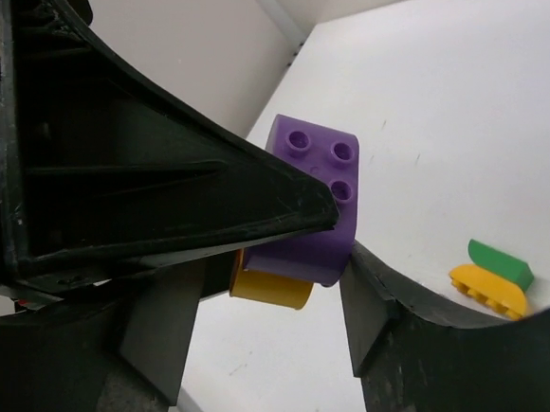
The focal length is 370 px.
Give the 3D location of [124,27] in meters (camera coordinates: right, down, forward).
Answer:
(-0.252, -0.300, 0.619)

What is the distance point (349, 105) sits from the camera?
572mm

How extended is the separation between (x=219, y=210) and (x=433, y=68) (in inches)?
19.45

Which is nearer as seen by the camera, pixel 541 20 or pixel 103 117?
pixel 103 117

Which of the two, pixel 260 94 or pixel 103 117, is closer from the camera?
pixel 103 117

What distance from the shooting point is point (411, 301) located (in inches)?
3.23

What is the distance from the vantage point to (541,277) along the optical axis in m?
0.297

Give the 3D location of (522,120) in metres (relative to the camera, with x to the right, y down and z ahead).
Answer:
(0.258, -0.089, 0.375)

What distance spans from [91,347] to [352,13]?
76.7 centimetres

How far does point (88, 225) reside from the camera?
0.307 ft

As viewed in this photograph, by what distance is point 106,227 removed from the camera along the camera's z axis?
0.094m

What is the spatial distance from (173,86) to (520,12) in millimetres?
549

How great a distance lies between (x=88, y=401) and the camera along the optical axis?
6.8 centimetres

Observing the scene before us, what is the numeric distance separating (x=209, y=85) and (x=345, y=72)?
0.890ft

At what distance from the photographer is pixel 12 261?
0.252 feet

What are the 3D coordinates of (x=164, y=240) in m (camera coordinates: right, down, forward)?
(-0.027, 0.008, 0.093)

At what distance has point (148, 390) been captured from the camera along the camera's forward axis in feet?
0.299

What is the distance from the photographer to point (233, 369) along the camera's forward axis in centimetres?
45.7

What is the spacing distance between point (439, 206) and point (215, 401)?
13.59 inches

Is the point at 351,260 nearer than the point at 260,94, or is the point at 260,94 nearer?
the point at 351,260

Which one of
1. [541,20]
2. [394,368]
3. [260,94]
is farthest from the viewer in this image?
[260,94]

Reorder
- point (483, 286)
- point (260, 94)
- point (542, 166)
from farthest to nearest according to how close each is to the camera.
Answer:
point (260, 94)
point (542, 166)
point (483, 286)

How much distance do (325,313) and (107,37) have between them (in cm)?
55.1
